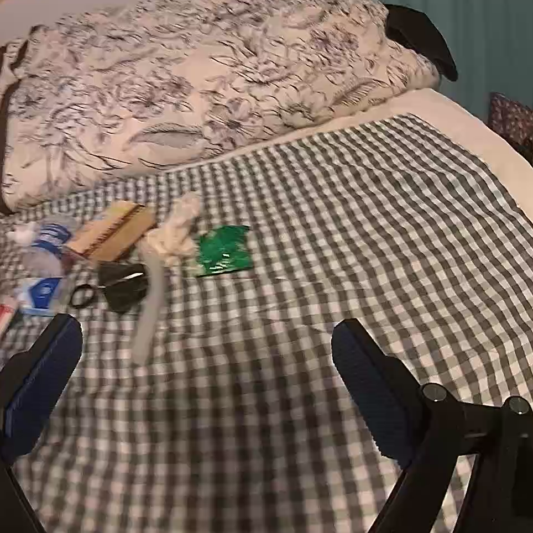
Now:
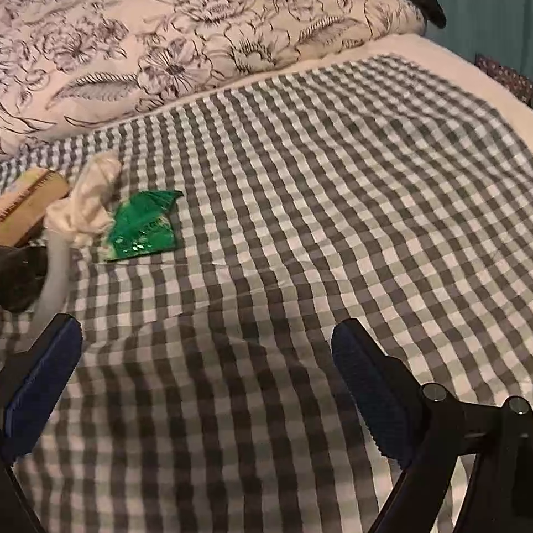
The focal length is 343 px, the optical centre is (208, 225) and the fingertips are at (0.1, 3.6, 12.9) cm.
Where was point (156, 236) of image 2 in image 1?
[236, 259]
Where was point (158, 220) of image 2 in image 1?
[237, 247]
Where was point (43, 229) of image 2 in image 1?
[135, 251]
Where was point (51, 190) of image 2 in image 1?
[143, 221]
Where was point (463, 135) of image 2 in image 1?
[458, 185]
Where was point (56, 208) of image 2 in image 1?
[152, 235]
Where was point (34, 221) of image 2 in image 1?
[127, 244]
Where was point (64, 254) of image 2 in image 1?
[159, 271]
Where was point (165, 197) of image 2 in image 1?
[238, 230]
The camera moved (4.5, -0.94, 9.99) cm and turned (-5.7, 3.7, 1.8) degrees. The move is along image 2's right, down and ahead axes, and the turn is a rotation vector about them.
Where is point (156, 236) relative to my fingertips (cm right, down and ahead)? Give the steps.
Same point in image 1: (236, 259)
Lens distortion: small
Corrected for the turn = (236, 259) rotated by (5.7, -3.7, -1.8) degrees = (214, 224)
Shift in x = 214 - 156 = 58 px
Pixels from centre = 214 - 208 = 6 px
Depth = (focal length * move right - pixels from centre * move ahead) / shift = (343 * 4.5 - 6 * 9.99) / 58 = (1543.5 - 59.94) / 58 = 1483.56 / 58 = 25.6 cm
Right of the camera = (x - centre x) * depth / focal length = (156 - 208) * 25.6 / 343 = -3.9 cm
Down from the camera = (y - centre y) * depth / focal length = (236 - 225) * 25.6 / 343 = 0.8 cm
Offset = (right, down, depth) - fingertips = (-3.9, 0.8, 25.6) - (0.1, 3.6, 12.9) = (-4.0, -2.8, 12.7) cm
Would the fingertips close on that exact spot? no
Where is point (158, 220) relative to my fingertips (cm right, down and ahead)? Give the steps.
Same point in image 1: (237, 247)
Lens distortion: small
Corrected for the turn = (237, 247) rotated by (5.7, -3.7, -1.8) degrees = (215, 212)
Shift in x = 215 - 158 = 57 px
Pixels from centre = 215 - 208 = 7 px
Depth = (focal length * move right - pixels from centre * move ahead) / shift = (343 * 4.5 - 7 * 9.99) / 57 = (1543.5 - 69.93) / 57 = 1473.57 / 57 = 25.9 cm
Right of the camera = (x - centre x) * depth / focal length = (158 - 208) * 25.9 / 343 = -3.8 cm
Down from the camera = (y - centre y) * depth / focal length = (220 - 225) * 25.9 / 343 = -0.4 cm
Offset = (right, down, depth) - fingertips = (-3.8, -0.4, 25.9) - (0.1, 3.6, 12.9) = (-3.9, -4.0, 13.0) cm
Would the fingertips close on that exact spot? no
